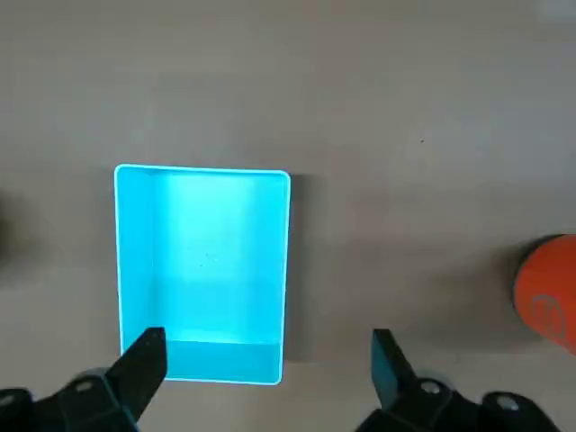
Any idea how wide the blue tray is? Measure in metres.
About 0.262 metres.

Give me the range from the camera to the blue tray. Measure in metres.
About 0.594 metres.

